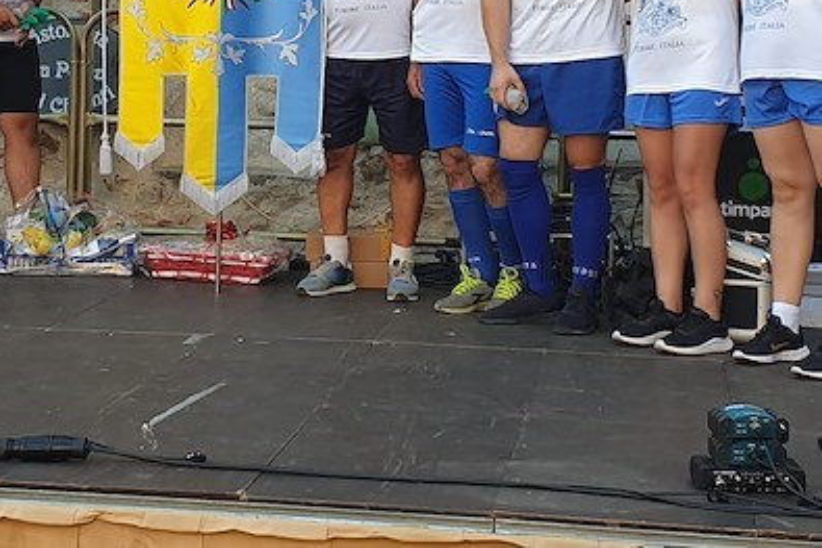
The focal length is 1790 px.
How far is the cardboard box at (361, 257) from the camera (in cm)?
641.0
